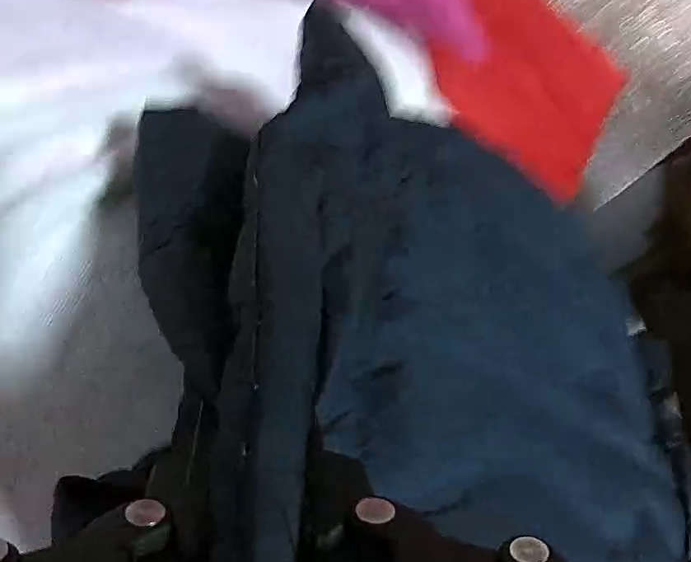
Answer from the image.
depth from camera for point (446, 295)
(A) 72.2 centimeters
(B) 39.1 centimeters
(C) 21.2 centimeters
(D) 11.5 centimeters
(C) 21.2 centimeters
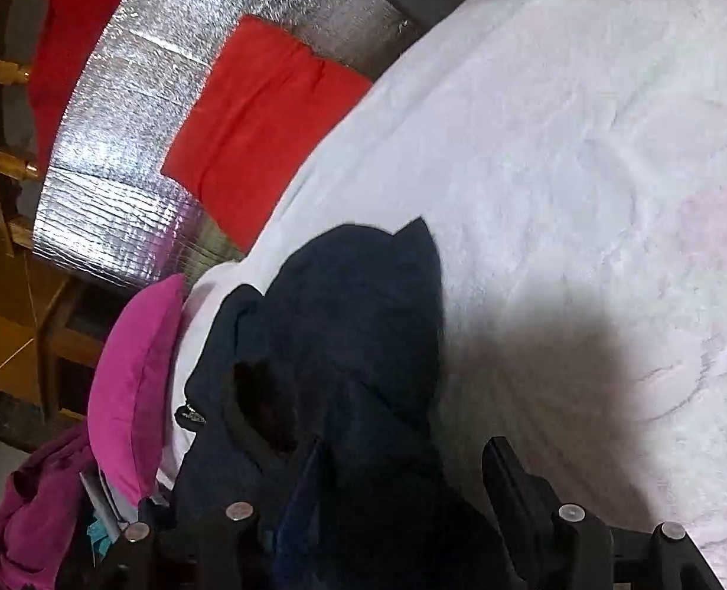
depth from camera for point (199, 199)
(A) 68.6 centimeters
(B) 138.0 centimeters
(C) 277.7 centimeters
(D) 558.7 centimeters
(A) 68.6 centimeters
